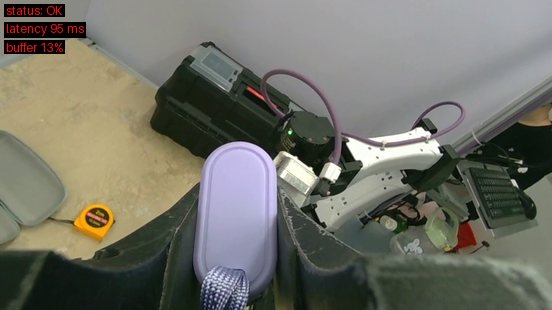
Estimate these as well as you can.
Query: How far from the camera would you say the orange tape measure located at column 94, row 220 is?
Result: 56.8 cm.
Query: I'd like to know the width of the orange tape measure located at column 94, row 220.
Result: 5.9 cm.
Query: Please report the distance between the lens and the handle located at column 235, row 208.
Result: 10.9 cm.
